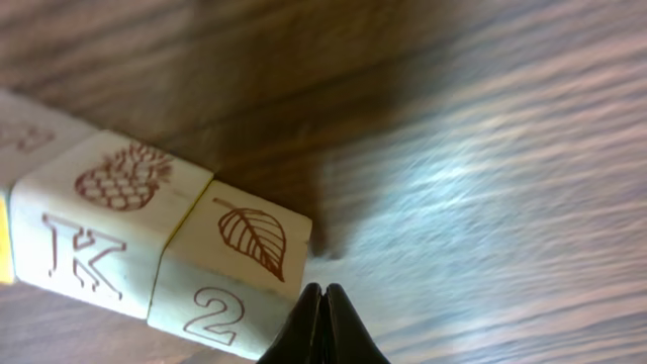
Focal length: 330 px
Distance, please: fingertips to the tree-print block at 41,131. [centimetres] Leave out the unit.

8.5

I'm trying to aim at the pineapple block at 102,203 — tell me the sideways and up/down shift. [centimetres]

left: 4.8; up: 3.6

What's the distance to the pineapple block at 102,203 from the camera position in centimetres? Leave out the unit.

7.3

